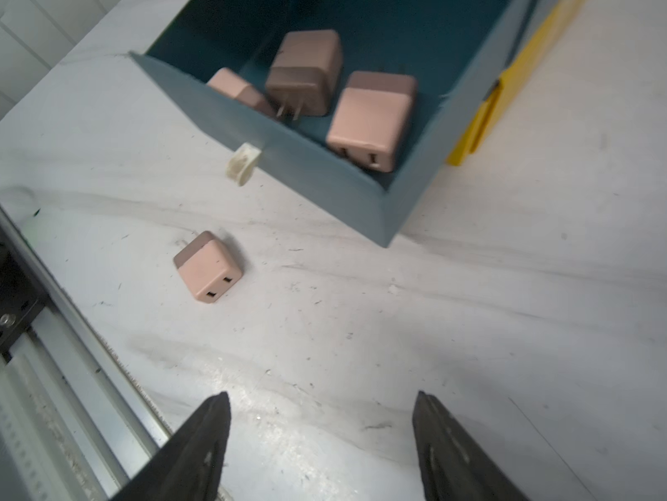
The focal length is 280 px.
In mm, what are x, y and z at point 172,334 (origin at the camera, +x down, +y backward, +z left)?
(68, -241, 142)

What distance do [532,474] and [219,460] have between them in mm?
186

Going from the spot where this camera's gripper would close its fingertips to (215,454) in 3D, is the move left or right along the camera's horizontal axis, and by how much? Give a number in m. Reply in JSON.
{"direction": "left", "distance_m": 0.032}

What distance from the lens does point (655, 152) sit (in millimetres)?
219

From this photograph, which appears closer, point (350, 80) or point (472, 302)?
point (350, 80)

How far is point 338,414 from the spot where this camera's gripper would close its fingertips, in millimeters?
118

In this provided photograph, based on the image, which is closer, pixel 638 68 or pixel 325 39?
pixel 325 39

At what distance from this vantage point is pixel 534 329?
195mm

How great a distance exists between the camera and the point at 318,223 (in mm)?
250

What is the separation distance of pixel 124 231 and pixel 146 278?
65mm

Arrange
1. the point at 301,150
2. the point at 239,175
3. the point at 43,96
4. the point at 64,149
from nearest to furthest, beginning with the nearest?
the point at 301,150 < the point at 239,175 < the point at 64,149 < the point at 43,96

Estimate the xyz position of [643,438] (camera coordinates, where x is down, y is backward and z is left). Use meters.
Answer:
(0.100, -0.168, -0.178)

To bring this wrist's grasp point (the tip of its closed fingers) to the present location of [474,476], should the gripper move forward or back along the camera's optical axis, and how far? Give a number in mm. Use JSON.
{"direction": "back", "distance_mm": 32}

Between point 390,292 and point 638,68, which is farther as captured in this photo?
point 638,68

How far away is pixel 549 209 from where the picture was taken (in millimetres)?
219

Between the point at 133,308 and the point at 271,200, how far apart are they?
0.161 metres

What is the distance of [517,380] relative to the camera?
187 millimetres

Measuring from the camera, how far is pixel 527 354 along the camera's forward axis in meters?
0.191

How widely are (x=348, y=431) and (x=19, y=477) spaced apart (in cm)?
28.1

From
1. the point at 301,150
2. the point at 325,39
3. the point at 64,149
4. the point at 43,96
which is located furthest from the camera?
the point at 43,96

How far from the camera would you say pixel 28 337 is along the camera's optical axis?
10.59 inches

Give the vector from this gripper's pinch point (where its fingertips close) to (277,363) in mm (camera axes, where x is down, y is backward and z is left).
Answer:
(31, -121, 41)

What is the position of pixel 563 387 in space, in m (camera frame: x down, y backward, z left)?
(0.080, -0.182, -0.144)

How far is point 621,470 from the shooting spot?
0.165 meters

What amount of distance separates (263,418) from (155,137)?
318mm

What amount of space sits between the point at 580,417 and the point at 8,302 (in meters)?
0.495

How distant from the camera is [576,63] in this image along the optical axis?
257 mm
